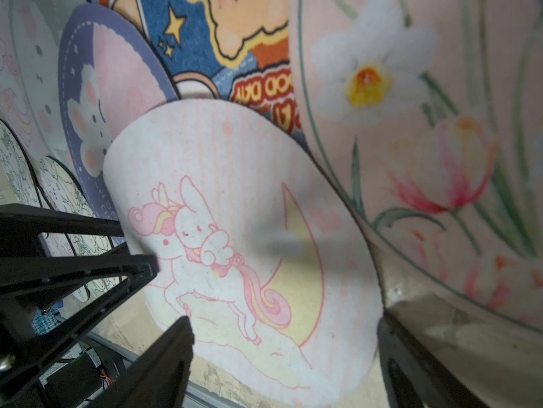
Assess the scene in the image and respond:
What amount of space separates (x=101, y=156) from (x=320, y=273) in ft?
0.628

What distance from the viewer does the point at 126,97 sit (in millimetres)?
146

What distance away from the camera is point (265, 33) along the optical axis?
0.282ft

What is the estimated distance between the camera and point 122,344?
0.336 metres

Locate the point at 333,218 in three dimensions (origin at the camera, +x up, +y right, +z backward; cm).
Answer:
(-0.5, 2.6, -9.2)

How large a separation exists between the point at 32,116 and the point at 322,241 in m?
0.339

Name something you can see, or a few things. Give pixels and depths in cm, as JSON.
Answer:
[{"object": "daffodil coaster", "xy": [457, 148], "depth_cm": 6.2}, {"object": "blue bear coaster", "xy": [189, 46], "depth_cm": 10.9}]

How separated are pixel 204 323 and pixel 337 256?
0.432ft

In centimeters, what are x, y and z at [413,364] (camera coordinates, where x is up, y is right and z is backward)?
(-4.7, 4.4, -6.9)

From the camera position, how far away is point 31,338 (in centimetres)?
13.4

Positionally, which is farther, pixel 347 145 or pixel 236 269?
pixel 236 269

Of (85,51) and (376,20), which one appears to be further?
(85,51)

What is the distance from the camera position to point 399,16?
6.2 cm

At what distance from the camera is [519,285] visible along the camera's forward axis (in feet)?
0.207

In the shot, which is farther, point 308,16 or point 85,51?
point 85,51

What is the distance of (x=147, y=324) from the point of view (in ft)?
0.832

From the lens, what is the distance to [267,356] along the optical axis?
5.78 inches
